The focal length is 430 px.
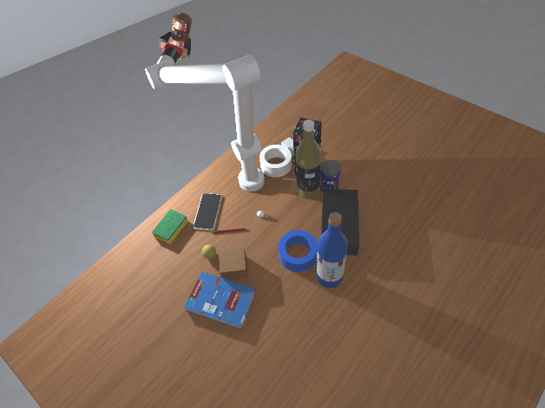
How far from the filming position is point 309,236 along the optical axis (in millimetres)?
1283

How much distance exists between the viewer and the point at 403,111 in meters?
1.641

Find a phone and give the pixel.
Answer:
(207, 211)

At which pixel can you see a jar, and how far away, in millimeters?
(330, 175), 1350 millimeters

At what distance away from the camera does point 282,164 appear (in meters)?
1.457

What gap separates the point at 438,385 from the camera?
3.481 ft

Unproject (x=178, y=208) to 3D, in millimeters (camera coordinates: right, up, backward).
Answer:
(-312, -14, -1435)

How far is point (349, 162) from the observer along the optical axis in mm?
1507

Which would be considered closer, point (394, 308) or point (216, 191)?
point (394, 308)

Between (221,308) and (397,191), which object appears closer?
(221,308)

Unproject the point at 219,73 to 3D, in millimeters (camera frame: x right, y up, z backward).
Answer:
(-132, 330, -1092)

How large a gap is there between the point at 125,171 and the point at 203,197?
1.126 metres

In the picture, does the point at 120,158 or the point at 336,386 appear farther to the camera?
the point at 120,158

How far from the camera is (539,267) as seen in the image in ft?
4.036

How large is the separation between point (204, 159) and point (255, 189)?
3.407 feet

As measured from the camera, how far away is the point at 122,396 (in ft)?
3.583

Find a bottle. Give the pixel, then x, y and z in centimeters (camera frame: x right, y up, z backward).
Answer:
[308, 164], at (10.7, 11.8, -128.4)

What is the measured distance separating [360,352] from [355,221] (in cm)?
37.3

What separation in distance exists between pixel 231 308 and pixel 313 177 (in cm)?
46.6

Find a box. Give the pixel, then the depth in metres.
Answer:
(348,211), 1.312 metres

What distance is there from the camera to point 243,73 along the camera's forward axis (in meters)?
1.041
